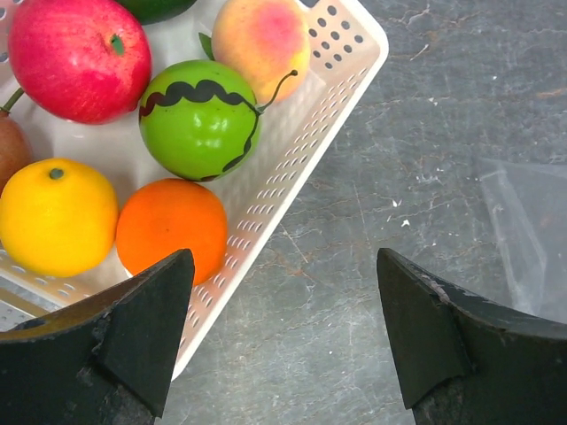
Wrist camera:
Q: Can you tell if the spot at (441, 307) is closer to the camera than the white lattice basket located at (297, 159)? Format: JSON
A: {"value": true}
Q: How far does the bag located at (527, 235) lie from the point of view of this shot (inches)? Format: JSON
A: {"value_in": 17.4}
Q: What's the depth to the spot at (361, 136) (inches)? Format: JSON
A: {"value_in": 13.8}
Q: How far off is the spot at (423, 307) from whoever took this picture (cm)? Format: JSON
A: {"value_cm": 9.7}
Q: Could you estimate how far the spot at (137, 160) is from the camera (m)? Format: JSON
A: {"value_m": 0.270}
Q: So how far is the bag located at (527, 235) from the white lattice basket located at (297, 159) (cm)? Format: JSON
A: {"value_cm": 35.7}
